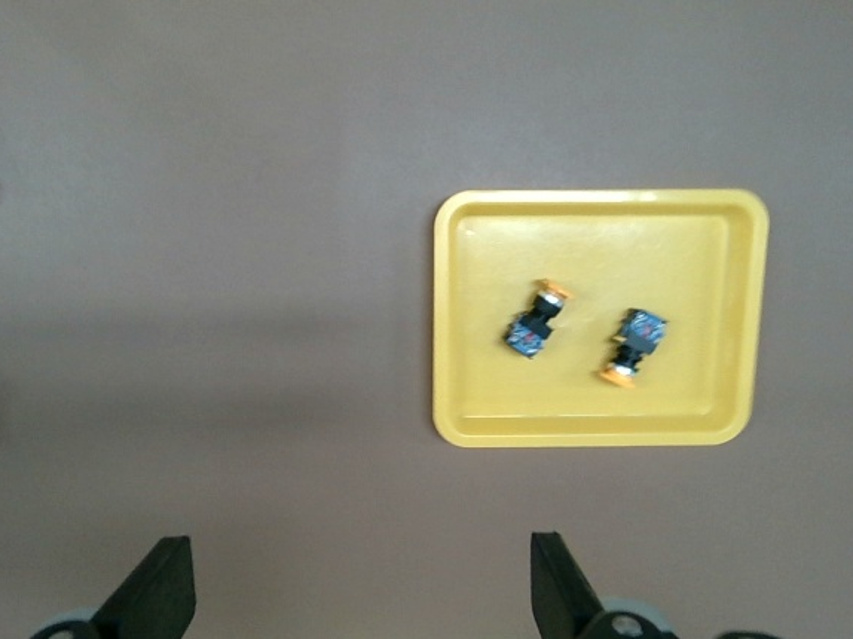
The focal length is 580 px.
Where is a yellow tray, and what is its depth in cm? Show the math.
Pixel: (679, 254)
Edge pixels: (434, 318), (758, 318)
Size in pixels = 758 - 434 = 324 px
True size ~ 33.5 cm
Depth = focal length * true size / size in pixels = 580 * 33.5 / 324 = 60.0 cm
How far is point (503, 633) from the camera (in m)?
0.675
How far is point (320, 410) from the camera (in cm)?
62.7
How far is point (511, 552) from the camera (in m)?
0.657
